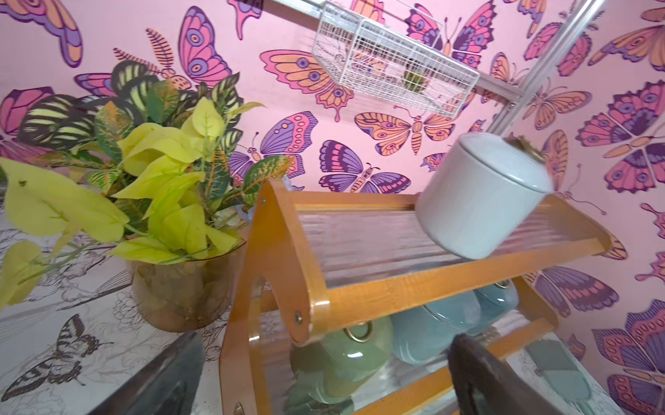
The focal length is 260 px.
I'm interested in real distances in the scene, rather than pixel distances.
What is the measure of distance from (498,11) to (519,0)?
0.161 ft

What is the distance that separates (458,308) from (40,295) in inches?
20.22

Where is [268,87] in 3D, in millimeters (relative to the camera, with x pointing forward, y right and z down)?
(517, -131, -230)

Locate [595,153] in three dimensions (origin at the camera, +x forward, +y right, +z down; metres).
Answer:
(0.618, 0.625, -0.122)

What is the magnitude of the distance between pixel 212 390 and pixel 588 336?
0.829m

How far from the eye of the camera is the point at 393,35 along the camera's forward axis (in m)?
0.494

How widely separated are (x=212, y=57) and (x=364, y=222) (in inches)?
16.69

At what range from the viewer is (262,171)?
0.255 metres

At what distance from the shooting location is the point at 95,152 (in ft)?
0.949

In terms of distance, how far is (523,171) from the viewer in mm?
174

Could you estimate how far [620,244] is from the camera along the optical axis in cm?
58.4

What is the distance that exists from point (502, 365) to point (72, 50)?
23.25 inches

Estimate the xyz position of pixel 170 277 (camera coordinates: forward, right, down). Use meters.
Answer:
(0.308, -0.196, 0.078)

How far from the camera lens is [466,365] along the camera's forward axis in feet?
0.296

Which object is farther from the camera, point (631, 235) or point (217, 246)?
point (631, 235)

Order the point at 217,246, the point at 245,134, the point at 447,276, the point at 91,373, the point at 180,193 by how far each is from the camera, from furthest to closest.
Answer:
the point at 245,134 > the point at 91,373 > the point at 217,246 > the point at 180,193 > the point at 447,276

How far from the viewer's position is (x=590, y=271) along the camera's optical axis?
2.059 ft

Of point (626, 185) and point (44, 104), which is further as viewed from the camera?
point (626, 185)

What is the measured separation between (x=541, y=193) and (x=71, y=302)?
53.8 centimetres

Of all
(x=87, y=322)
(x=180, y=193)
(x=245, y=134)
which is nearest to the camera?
(x=180, y=193)

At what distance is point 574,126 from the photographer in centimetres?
65.1

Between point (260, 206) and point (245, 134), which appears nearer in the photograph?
point (260, 206)

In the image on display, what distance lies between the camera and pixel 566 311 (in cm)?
66.9
